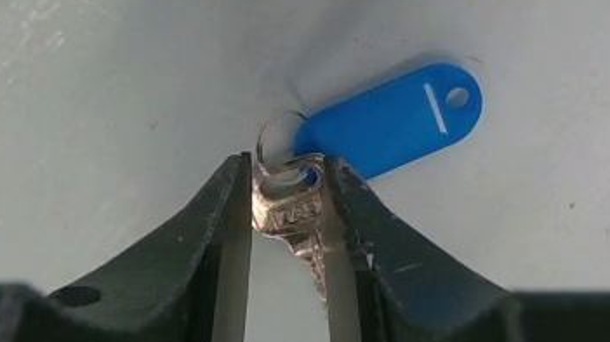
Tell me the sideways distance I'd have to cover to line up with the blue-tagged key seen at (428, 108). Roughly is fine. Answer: 35 millimeters to the right
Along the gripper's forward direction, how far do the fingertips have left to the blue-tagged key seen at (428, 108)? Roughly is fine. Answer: 22 millimeters
